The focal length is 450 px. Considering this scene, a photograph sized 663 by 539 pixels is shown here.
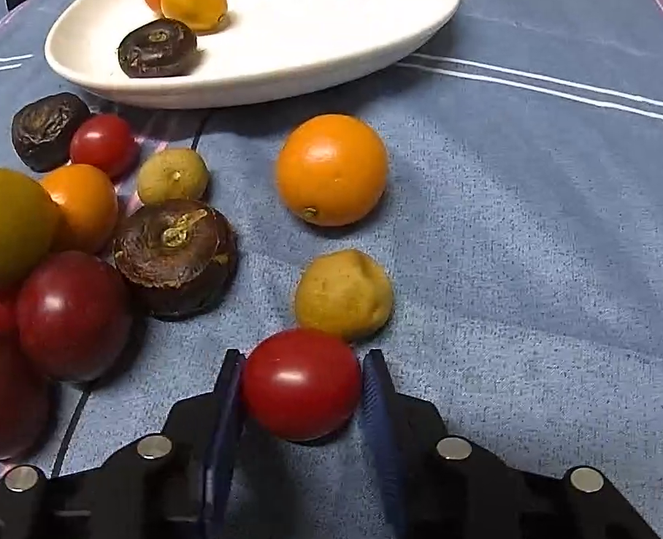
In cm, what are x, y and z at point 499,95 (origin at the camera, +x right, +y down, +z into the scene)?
(8.5, -8.6, 20.2)

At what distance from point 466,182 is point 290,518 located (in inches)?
5.26

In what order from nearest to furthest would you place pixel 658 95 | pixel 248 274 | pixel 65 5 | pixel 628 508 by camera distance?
pixel 628 508 → pixel 248 274 → pixel 658 95 → pixel 65 5

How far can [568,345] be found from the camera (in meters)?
0.13

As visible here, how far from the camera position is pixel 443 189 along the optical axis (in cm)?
16.8

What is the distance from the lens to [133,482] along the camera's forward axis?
6.7cm

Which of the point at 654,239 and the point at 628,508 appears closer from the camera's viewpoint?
the point at 628,508

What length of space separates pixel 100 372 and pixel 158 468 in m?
0.06

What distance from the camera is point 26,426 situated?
0.346 feet

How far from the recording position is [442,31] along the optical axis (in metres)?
0.24

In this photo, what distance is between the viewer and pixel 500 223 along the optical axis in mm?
157

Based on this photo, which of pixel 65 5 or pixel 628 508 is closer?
pixel 628 508

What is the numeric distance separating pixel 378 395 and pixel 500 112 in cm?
15.4

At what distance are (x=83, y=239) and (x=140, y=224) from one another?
0.092 ft

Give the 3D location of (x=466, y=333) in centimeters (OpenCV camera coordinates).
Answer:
(4.2, 2.0, 13.4)

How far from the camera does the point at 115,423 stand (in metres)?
0.12

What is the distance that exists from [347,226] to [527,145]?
3.64 inches

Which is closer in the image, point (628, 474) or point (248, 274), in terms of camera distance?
point (628, 474)

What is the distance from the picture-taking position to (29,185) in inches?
4.42

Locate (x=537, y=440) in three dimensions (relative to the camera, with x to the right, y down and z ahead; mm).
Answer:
(59, 49, 113)

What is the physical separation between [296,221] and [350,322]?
53mm

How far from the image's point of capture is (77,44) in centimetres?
22.5

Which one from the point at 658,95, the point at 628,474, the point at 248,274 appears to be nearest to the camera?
the point at 628,474
